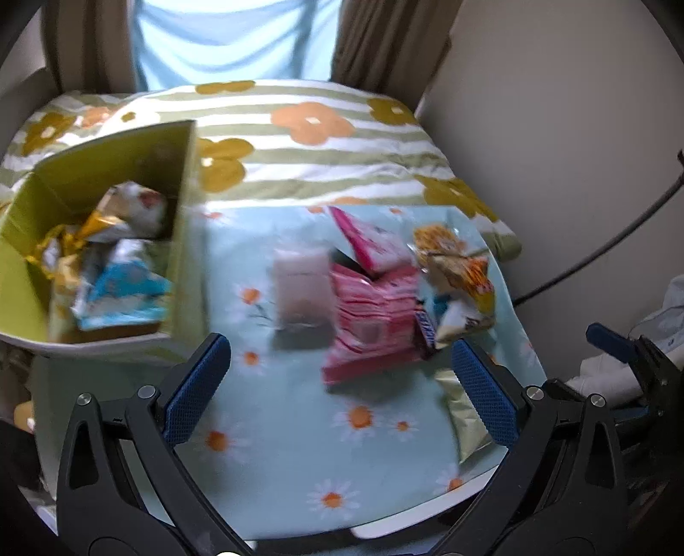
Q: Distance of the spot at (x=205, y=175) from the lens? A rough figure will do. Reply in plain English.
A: Looking through the camera, the spot at (x=205, y=175) is about 623 mm away.
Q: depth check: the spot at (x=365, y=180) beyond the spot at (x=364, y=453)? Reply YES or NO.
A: YES
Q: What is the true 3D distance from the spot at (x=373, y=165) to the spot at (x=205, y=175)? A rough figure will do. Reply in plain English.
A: The spot at (x=373, y=165) and the spot at (x=205, y=175) are 503 mm apart.
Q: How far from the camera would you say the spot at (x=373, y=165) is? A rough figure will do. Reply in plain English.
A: The spot at (x=373, y=165) is at a depth of 779 mm.
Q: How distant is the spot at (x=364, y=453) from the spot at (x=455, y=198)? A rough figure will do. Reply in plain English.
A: In the real scene, the spot at (x=455, y=198) and the spot at (x=364, y=453) are separated by 658 mm, point to point.
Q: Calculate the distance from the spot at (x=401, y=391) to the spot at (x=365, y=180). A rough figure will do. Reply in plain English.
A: A straight line from the spot at (x=401, y=391) to the spot at (x=365, y=180) would be 598 mm long.
